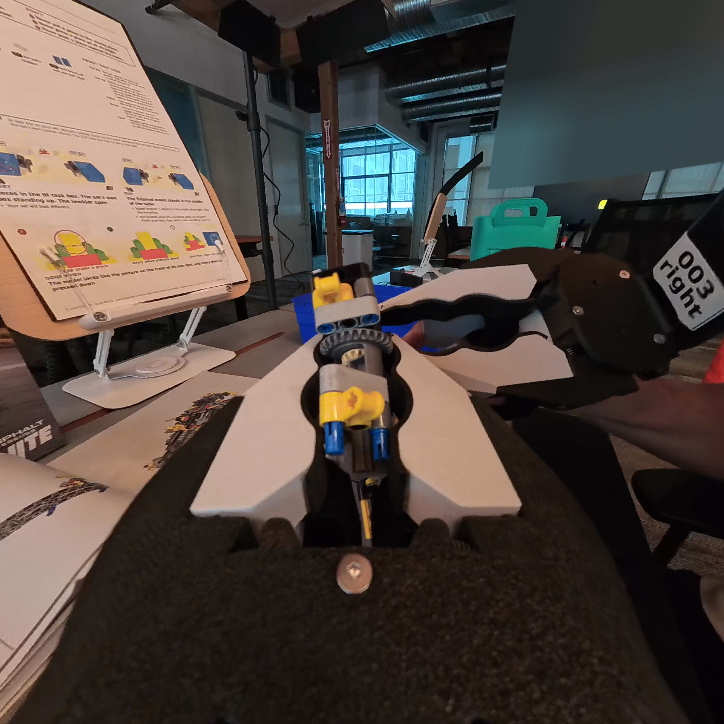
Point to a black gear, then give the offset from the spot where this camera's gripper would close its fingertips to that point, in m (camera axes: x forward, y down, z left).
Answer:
(355, 339), offset (-0.045, 0.006, 0.002)

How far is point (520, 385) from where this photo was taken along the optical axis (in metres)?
0.146

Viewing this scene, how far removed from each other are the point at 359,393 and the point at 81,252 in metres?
0.477

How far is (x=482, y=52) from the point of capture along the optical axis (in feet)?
13.443

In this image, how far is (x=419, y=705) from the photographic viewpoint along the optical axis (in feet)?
0.124

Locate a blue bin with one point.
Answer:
[305,313]

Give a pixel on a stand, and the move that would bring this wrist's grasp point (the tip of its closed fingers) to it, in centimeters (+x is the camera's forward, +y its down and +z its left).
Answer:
(164, 306), offset (27.8, -6.4, 27.9)

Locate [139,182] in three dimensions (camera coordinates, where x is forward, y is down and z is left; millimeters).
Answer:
(448, -265, 328)

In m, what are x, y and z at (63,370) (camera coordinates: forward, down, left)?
(1.510, 0.042, 1.484)

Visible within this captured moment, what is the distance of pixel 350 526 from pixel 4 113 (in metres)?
0.586

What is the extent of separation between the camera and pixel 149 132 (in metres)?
0.478

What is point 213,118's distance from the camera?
4.015 meters

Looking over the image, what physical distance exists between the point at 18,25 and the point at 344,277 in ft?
2.066

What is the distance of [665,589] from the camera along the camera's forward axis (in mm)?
198

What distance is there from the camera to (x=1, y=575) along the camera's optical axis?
0.201 m

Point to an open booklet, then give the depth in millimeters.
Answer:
(58,529), 219 millimeters

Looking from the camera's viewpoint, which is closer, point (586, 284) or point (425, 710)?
point (425, 710)

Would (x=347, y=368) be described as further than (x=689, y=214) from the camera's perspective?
No

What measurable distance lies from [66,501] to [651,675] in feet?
1.122

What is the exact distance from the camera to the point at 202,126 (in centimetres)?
390.2

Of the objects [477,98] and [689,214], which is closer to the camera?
[689,214]
